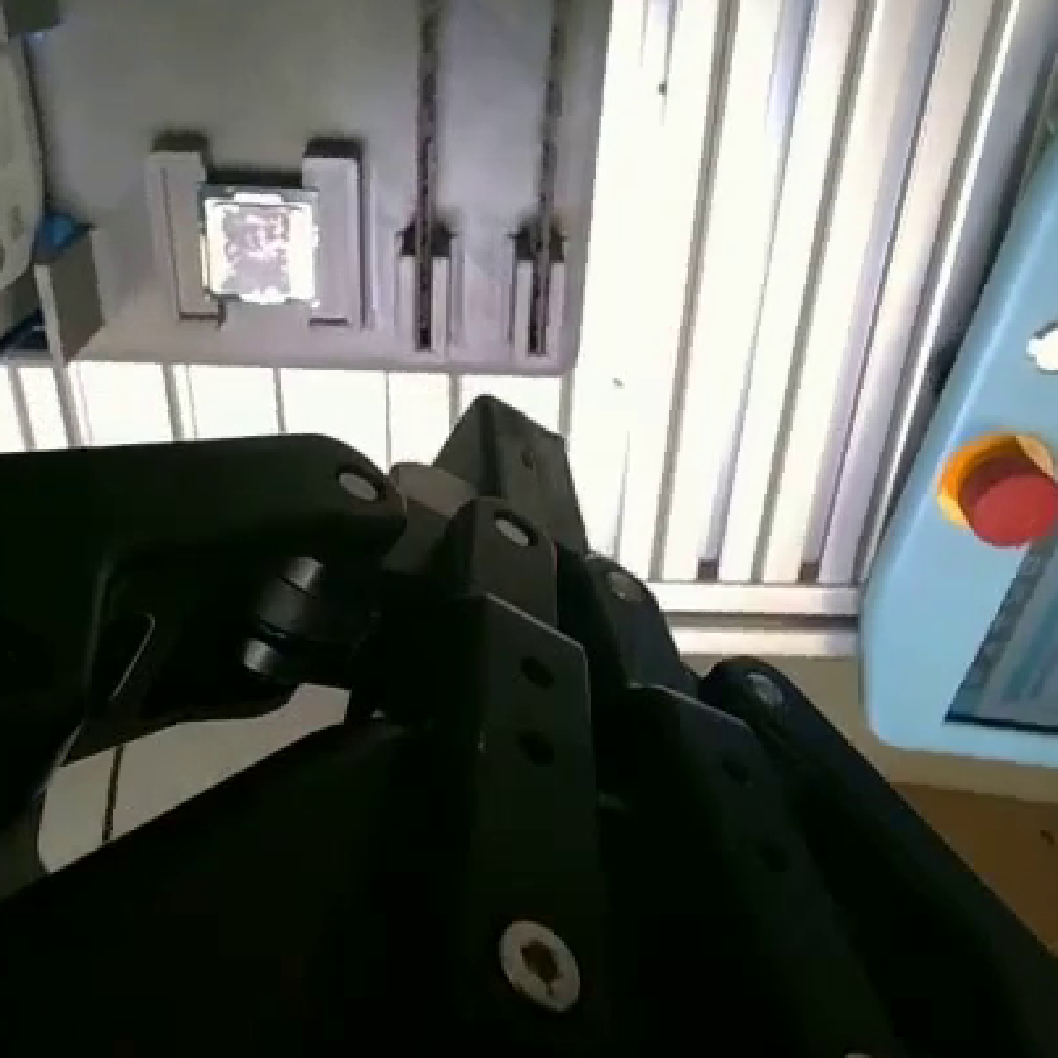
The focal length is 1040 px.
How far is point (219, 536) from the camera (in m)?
0.10
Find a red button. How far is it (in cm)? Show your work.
Pixel: (1009, 500)
Edges: (975, 465), (1043, 534)
Apparent size = √((1043 - 975)² + (534 - 465)²) = 97 px
True size ≈ 3.1 cm
Distance = focal length · true size / apparent size = 1040 · 3.1 / 97 = 33.2 cm
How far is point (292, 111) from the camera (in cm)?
31.3
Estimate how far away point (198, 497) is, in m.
0.10
